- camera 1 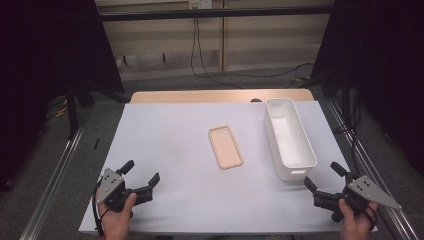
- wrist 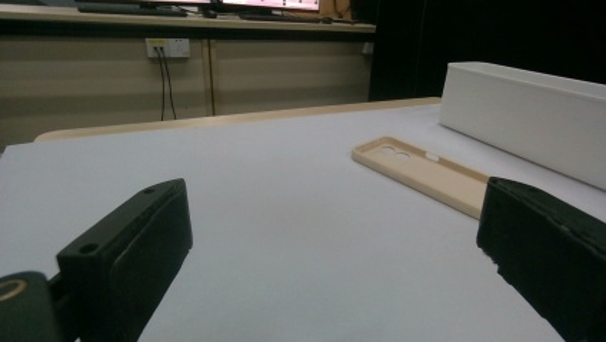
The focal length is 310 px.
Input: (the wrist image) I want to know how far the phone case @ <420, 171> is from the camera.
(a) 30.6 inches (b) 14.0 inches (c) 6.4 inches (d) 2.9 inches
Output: b
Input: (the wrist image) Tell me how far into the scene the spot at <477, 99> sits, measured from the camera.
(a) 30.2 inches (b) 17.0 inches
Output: b
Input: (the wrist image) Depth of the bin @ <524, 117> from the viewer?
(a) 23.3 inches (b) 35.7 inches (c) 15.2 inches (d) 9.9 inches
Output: c
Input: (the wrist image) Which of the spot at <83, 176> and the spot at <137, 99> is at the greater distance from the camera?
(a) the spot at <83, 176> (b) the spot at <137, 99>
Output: b
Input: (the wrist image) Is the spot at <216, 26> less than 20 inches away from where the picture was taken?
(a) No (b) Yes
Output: a
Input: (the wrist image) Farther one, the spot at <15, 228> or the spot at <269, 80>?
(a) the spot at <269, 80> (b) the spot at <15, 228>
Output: a
